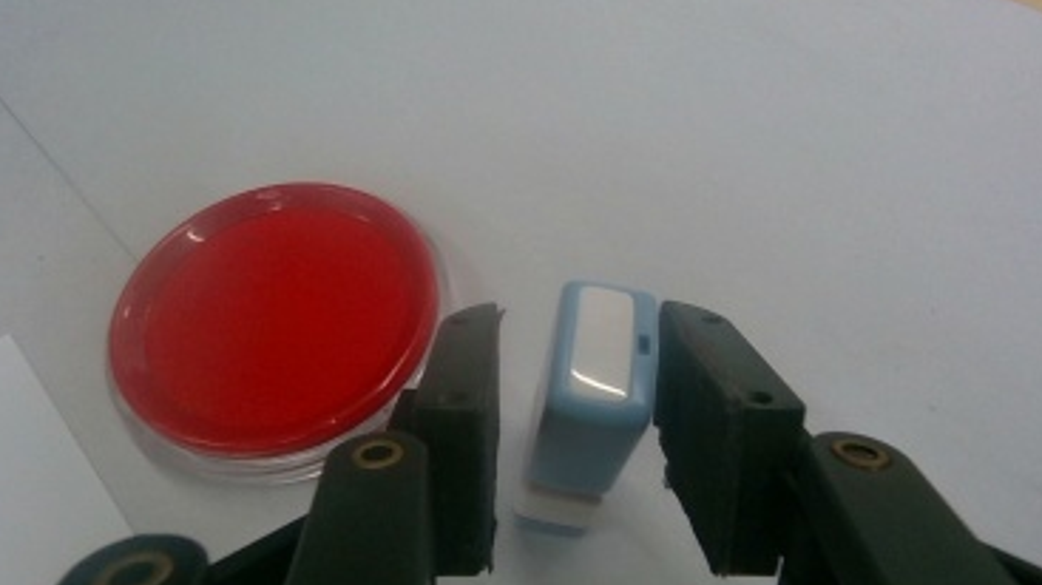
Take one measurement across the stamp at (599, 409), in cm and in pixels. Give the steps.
True size: about 1.6 cm
Endpoints: (541, 397), (652, 421)
Apparent size = sqrt((652 - 541)^2 + (421 - 397)^2) = 114 px
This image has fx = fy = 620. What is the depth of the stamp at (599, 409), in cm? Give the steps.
Distance from the camera = focal length * true size / apparent size = 620 * 1.6 / 114 = 8.7 cm
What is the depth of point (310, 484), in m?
0.137
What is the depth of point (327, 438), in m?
0.129
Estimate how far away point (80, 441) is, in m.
0.142
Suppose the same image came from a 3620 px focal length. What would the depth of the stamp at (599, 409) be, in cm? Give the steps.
Distance from the camera = focal length * true size / apparent size = 3620 * 1.6 / 114 = 50.8 cm
